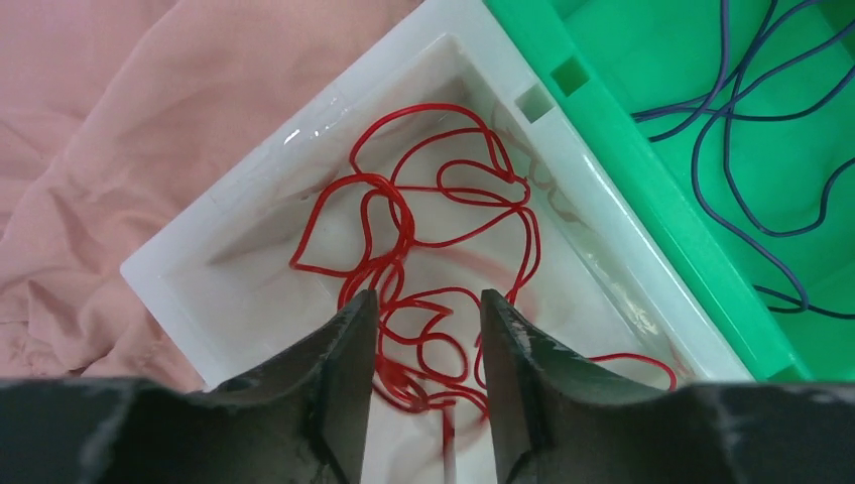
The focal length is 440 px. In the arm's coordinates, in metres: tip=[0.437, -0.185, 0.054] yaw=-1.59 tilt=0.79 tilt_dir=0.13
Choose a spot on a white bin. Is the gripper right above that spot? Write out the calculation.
White bin: pixel (236, 307)
Spot straight below the gripper: (443, 277)
Gap right in the picture ~ -0.059 m
Gap up in the picture ~ 0.000 m
Picture right, in the arm's axes = (cos(yaw), sin(yaw)) = (cos(-1.59), sin(-1.59)) = (-0.019, -1.000)
Picture up, in the arm's axes = (-sin(yaw), cos(yaw)) = (1.000, -0.019)
Move = gap right * picture right + gap up * picture up = -0.059 * (-0.019, -1.000) + 0.000 * (1.000, -0.019) = (0.001, 0.059) m
New position = tip + move = (0.437, -0.185) + (0.001, 0.059) = (0.438, -0.126) m
Distance to move = sqrt(0.001**2 + 0.059**2) = 0.059 m
Lined up (within 0.02 m)? 0.059 >= 0.02, so no
